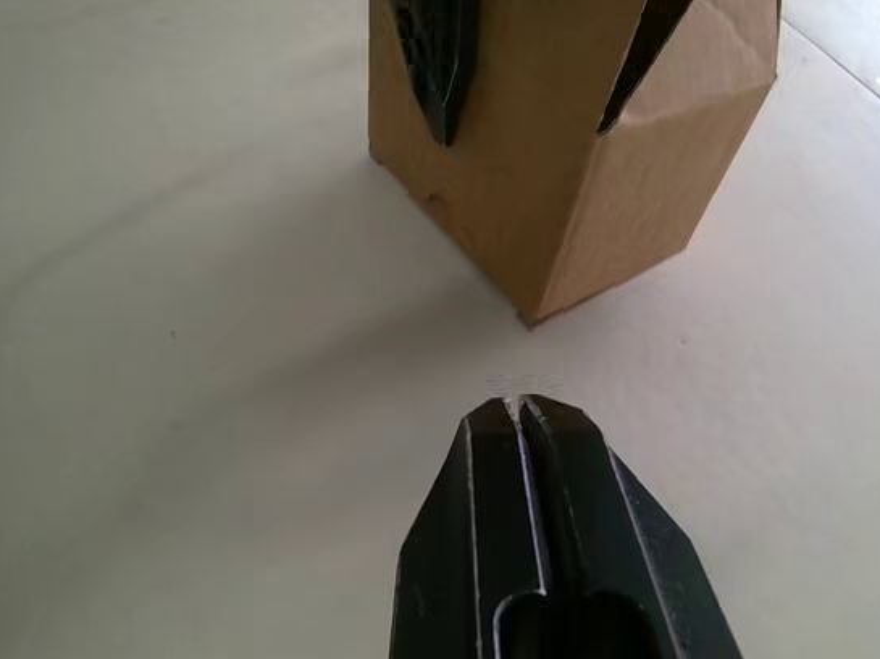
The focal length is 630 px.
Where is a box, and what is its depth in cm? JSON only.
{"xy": [574, 133], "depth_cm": 14.2}
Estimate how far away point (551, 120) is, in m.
0.145
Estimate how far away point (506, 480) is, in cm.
7.2
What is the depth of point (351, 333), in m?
0.183
